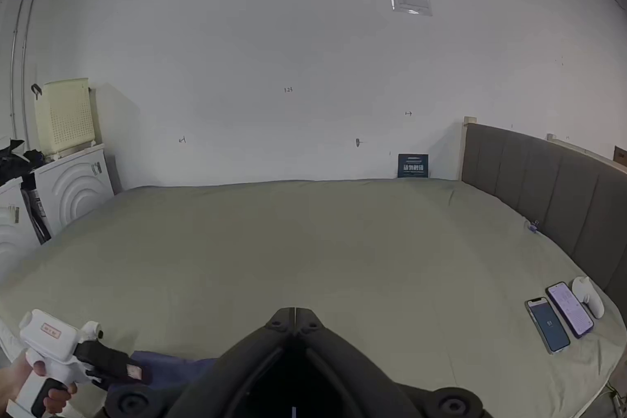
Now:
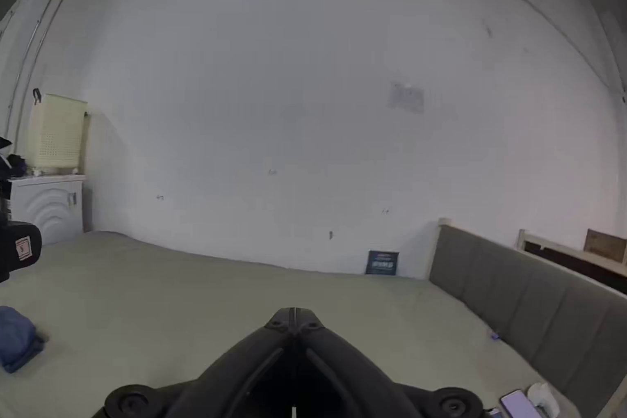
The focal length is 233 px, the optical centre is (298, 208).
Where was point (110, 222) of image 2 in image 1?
[138, 178]
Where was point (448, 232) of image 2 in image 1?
[475, 131]
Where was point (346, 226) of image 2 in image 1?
[371, 132]
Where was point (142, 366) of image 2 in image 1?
[188, 288]
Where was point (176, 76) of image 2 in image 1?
[170, 24]
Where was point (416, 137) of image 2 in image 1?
[428, 38]
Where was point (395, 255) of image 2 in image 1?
[425, 157]
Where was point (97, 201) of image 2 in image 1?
[120, 165]
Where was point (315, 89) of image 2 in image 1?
[315, 3]
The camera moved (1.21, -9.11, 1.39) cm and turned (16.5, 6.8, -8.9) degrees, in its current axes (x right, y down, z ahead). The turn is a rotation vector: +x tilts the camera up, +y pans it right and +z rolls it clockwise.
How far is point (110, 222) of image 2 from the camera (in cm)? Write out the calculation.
In image 1: (138, 178)
Lens distortion: too large to triangulate
Depth by eye ≈ 118.8 cm
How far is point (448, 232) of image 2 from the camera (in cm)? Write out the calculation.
In image 1: (475, 131)
Lens distortion: too large to triangulate
Depth by eye ≈ 100.4 cm
